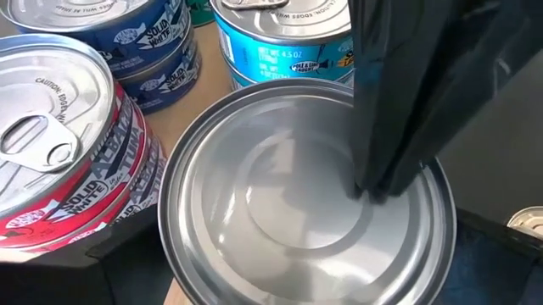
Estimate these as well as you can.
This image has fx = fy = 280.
(1) Going by the picture, should the silver lid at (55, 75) be shifted right or left to make it more off-centre?
Solution: Left
(2) If the gripper moved sideways into the silver lid, which side of the gripper, left or right, would lead into the contact, as the camera sees it?
Solution: Left
